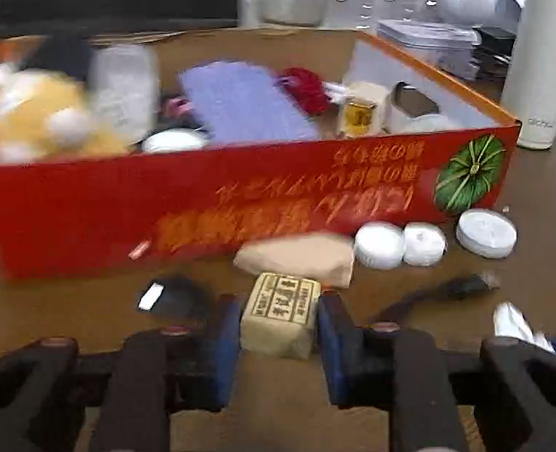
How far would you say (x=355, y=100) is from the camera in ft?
1.38

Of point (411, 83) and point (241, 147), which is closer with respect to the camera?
point (241, 147)

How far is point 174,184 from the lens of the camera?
25.2cm

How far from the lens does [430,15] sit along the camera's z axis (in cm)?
66.8

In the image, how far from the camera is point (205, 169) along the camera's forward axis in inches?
9.97

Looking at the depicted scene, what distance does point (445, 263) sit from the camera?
0.31 m

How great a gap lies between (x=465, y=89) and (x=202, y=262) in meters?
0.23

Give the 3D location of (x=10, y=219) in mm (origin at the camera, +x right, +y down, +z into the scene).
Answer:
(-124, -1, 232)

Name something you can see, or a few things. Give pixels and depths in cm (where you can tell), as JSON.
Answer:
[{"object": "purple cloth", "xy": [242, 101], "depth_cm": 42.4}, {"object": "yellow plush toy", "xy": [39, 122], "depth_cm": 22.9}, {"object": "small tan wrapped block", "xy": [280, 315]}, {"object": "red cardboard box", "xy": [228, 210], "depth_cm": 27.3}]

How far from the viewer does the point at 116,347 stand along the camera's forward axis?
9.18 inches

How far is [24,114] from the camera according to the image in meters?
0.23

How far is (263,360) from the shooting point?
238mm

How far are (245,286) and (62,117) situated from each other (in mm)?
123

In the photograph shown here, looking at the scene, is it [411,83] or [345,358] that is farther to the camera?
[411,83]

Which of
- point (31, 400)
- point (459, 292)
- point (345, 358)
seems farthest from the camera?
point (459, 292)

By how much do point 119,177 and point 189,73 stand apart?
21.9 cm

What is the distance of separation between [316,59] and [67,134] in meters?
0.31

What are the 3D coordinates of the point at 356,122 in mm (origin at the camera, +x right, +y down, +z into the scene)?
(64, -83, 430)
